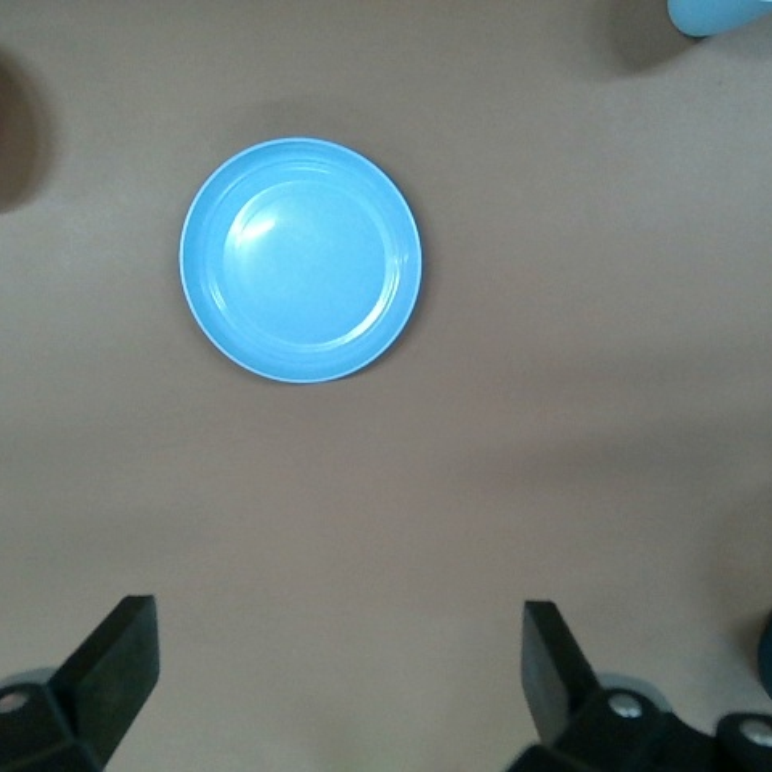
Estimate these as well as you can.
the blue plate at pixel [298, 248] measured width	0.200 m
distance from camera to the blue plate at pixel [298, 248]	0.531 m
